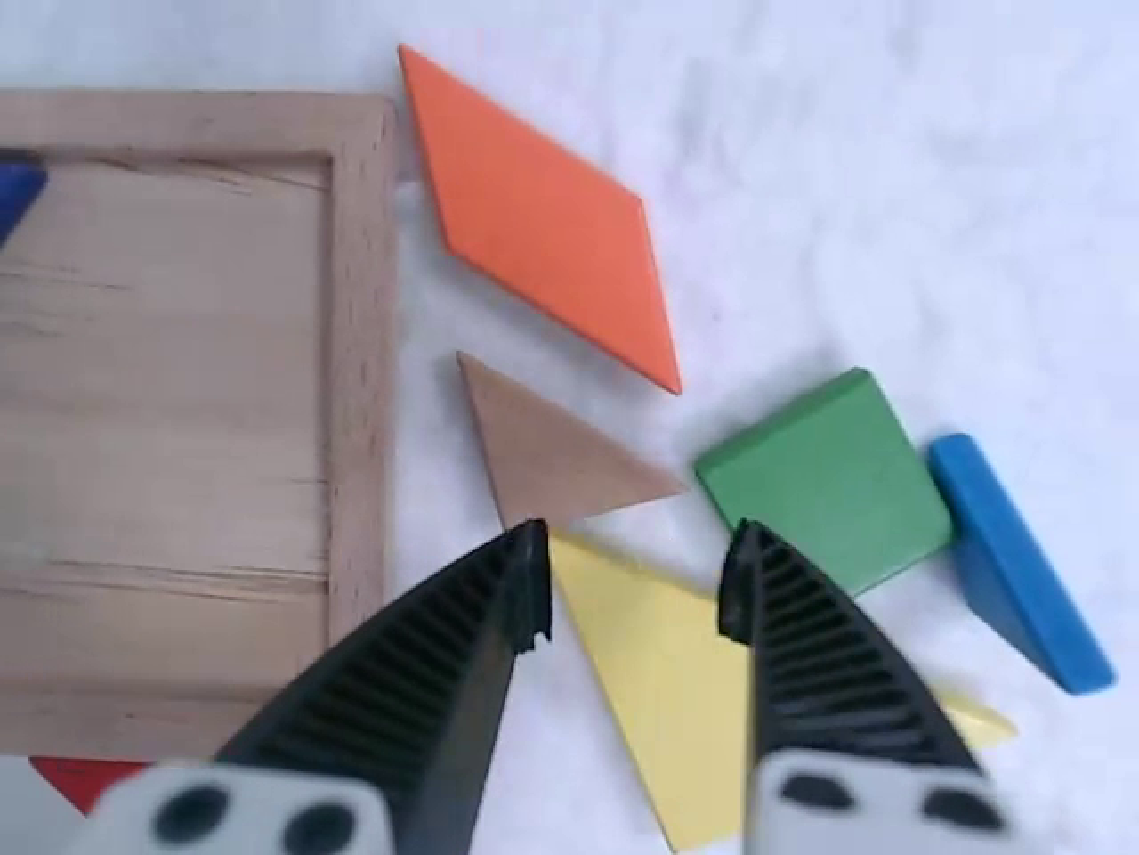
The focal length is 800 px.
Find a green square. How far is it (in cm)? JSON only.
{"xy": [828, 478], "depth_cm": 14.3}
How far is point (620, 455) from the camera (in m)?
0.145
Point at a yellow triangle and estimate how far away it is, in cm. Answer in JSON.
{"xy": [668, 697], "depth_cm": 15.1}
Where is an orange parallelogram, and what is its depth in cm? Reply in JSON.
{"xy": [543, 214], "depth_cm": 13.7}
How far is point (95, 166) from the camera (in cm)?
14.3
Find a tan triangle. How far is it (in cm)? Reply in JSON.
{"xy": [554, 467], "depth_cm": 14.4}
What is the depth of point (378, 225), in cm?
14.6
